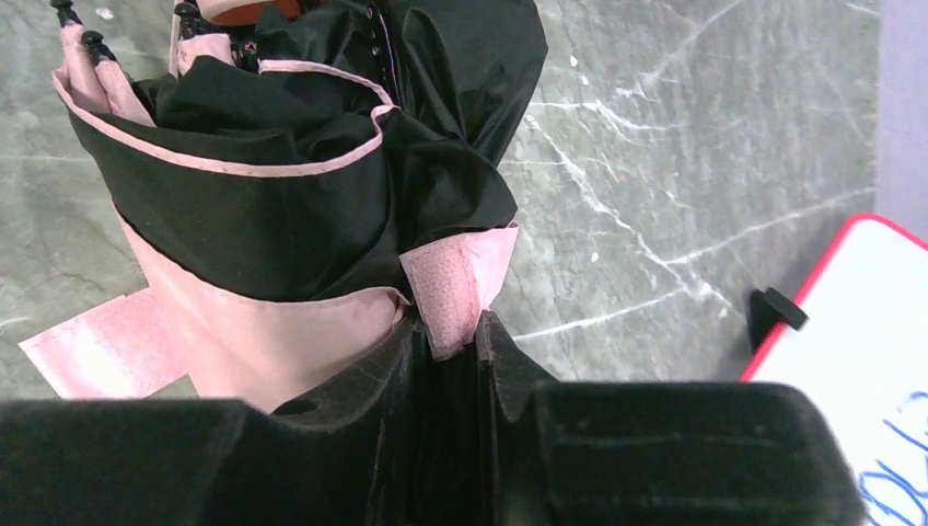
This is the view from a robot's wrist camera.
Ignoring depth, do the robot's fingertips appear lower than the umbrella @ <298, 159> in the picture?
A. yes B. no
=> A.
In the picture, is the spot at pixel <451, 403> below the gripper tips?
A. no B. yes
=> B.
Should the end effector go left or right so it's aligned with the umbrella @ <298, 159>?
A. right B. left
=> B.
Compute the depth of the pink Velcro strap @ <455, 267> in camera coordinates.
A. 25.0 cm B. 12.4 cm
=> B.
